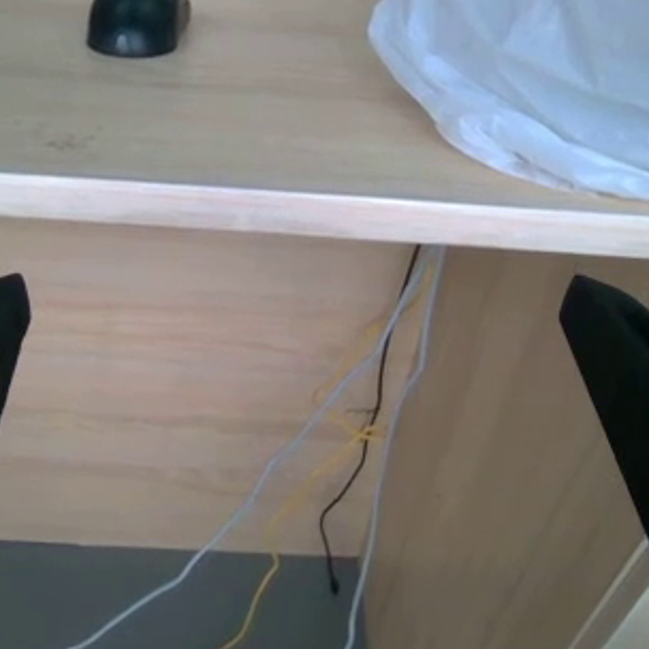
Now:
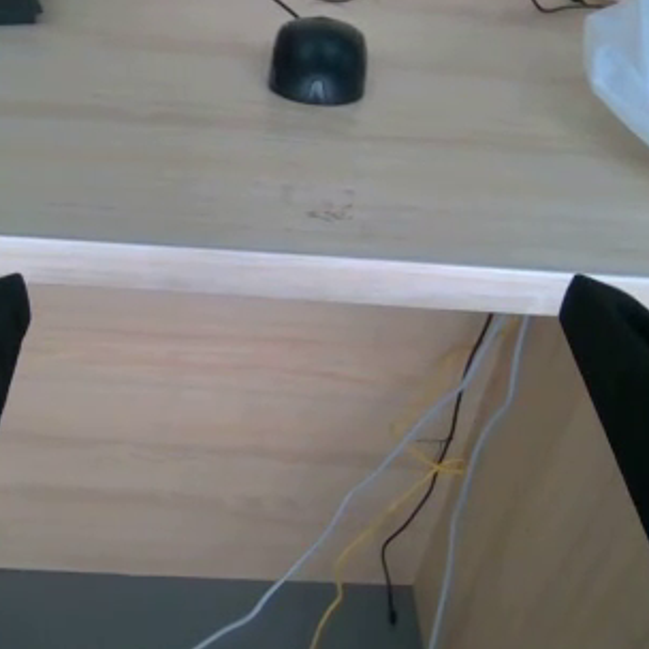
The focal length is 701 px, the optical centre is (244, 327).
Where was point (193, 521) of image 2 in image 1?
[136, 489]
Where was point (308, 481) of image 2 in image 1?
[244, 450]
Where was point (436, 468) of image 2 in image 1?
[361, 436]
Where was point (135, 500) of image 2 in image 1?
[79, 467]
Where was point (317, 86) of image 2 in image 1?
[124, 40]
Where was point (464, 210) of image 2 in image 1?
[196, 141]
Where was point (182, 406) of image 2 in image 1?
[115, 374]
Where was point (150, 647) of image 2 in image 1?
[94, 610]
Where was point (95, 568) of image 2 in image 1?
[46, 535]
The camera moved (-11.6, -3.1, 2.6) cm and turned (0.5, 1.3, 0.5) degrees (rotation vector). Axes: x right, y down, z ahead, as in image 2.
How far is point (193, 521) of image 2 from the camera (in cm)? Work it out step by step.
Same point in image 1: (136, 489)
Lens distortion: small
Without the rotation = (136, 489) rotated by (-0.5, -1.3, -0.5) degrees = (121, 497)
Disparity in x = 121 − 193 = -72 px
Pixels from centre = 121 − 244 = -123 px
Depth = (focal length × move right − pixels from centre × move ahead) ÷ disparity = (701 × (-11.6) − (-123) × 2.6) ÷ (-72) = (-8131.6 − (-319.8)) ÷ (-72) = -7811.8 ÷ (-72) = 108.5 cm
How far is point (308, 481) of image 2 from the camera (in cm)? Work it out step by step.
Same point in image 1: (244, 450)
Lens distortion: small
Without the rotation = (244, 450) rotated by (-0.5, -1.3, -0.5) degrees = (229, 456)
Disparity in x = 229 − 308 = -79 px
Pixels from centre = 229 − 244 = -15 px
Depth = (focal length × move right − pixels from centre × move ahead) ÷ disparity = (701 × (-11.6) − (-15) × 2.6) ÷ (-79) = (-8131.6 − (-39)) ÷ (-79) = -8092.6 ÷ (-79) = 102.4 cm
